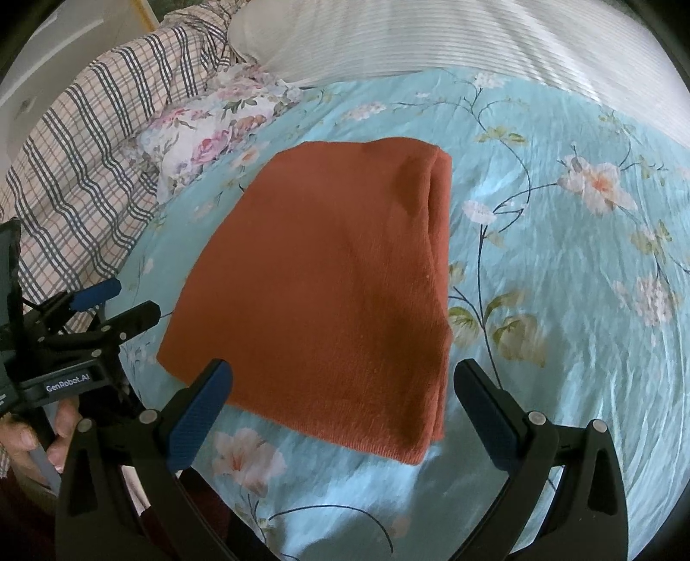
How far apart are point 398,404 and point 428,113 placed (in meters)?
0.40

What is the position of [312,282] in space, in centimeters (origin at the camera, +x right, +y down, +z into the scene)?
(-2.0, -0.2, 18.3)

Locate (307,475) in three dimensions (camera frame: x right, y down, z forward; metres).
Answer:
(-0.022, 0.123, 0.139)

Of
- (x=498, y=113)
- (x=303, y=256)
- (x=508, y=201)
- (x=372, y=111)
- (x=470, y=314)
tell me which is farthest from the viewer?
(x=372, y=111)

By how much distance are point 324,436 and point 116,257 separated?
0.56 meters

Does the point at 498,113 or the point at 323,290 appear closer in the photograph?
the point at 323,290

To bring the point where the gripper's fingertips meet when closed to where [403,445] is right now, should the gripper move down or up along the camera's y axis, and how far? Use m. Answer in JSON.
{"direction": "down", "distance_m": 0.044}

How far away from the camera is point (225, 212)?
0.37m

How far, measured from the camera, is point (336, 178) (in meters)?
0.25

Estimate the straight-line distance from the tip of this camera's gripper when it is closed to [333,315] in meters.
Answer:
0.04

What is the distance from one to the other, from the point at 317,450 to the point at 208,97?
759 mm

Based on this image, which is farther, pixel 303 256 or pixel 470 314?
pixel 303 256

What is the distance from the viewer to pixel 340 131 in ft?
1.27

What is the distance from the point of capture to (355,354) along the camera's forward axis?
15.0cm

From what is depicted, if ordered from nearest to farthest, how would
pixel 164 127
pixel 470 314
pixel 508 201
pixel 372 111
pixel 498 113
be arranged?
pixel 470 314 < pixel 508 201 < pixel 498 113 < pixel 372 111 < pixel 164 127

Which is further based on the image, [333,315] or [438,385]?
[333,315]

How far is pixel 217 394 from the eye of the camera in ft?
0.30

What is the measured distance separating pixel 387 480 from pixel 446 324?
10.0 cm

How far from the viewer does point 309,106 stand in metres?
0.49

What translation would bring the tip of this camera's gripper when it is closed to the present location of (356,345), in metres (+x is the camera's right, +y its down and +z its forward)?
(0.007, -0.002, 0.024)

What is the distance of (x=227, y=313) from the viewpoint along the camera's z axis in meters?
0.20

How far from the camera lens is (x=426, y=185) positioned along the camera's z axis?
0.20 m

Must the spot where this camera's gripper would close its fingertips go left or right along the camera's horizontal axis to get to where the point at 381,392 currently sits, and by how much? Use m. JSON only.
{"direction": "right", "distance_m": 0.020}

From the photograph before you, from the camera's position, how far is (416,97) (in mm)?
363

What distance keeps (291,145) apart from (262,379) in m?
0.41

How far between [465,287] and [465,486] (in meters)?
0.14

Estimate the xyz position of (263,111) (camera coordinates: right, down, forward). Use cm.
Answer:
(-19.3, -42.5, 53.0)
